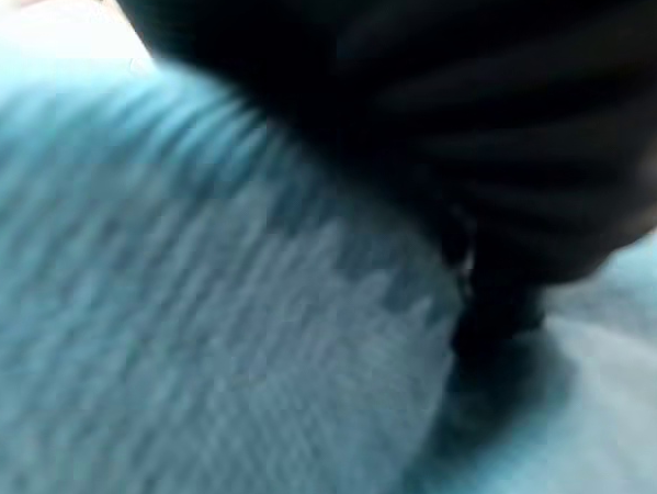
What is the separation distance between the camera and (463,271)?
10.0 cm

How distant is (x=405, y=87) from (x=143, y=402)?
0.08 meters

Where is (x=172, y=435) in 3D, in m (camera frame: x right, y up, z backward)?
(-0.031, -0.037, -0.067)

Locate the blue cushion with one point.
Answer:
[205, 317]

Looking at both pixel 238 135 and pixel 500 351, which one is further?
pixel 500 351

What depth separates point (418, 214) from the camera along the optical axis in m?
0.08

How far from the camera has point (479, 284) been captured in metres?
0.10

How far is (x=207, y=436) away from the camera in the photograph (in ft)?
0.23

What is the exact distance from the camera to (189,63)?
75 mm

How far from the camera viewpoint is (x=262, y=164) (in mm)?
75

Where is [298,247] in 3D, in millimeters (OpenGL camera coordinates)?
(-6, 0, -74)

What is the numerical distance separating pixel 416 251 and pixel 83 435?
0.252 feet

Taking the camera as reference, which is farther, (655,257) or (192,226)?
(655,257)

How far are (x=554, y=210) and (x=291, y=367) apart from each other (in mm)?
66

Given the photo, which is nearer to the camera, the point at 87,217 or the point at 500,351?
the point at 87,217

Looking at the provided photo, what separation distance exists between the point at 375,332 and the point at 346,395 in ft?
0.06

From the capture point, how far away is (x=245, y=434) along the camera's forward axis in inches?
2.85

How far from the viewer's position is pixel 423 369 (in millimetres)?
96
